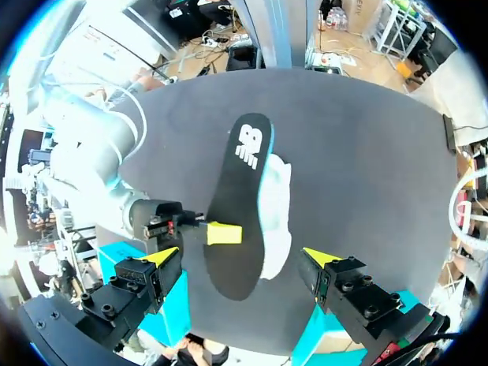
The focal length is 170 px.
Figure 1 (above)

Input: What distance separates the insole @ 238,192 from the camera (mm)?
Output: 206 millimetres
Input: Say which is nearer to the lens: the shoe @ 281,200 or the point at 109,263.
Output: The shoe @ 281,200
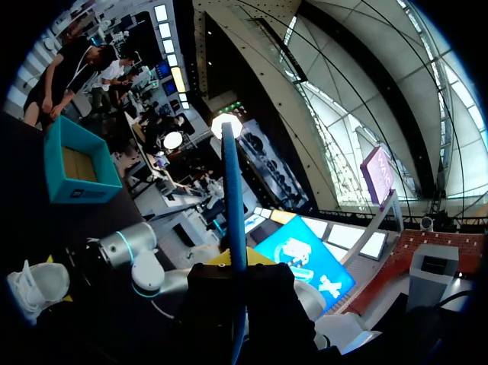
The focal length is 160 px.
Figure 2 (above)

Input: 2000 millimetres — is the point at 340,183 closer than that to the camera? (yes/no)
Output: No
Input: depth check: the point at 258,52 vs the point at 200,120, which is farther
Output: The point at 200,120
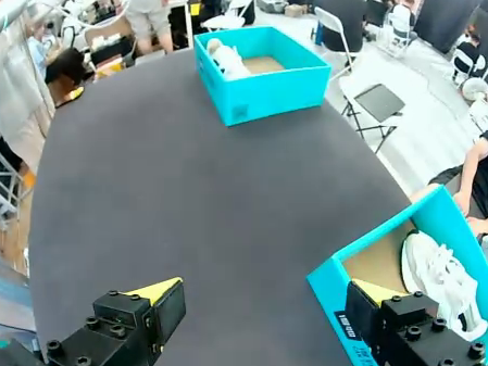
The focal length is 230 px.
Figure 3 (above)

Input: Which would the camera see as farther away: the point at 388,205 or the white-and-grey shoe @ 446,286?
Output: The point at 388,205
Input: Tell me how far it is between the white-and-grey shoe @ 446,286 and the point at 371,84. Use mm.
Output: 1567 millimetres
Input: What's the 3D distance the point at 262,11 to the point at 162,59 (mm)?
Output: 4188 millimetres
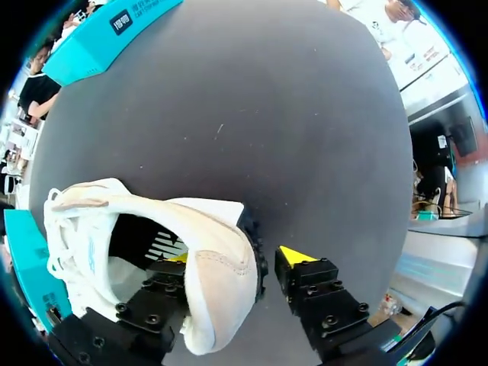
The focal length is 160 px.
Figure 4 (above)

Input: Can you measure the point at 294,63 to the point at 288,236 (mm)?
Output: 241 millimetres
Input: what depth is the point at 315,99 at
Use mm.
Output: 176 millimetres
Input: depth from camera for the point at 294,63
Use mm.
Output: 182 millimetres
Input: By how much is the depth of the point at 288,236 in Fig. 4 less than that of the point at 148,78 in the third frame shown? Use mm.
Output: 598 millimetres
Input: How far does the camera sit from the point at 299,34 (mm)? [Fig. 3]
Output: 2940 millimetres
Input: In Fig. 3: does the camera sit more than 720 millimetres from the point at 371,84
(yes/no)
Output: Yes
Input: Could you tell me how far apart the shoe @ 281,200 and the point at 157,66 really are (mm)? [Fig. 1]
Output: 2100 millimetres
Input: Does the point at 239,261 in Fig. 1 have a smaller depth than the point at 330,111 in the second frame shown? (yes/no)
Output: Yes
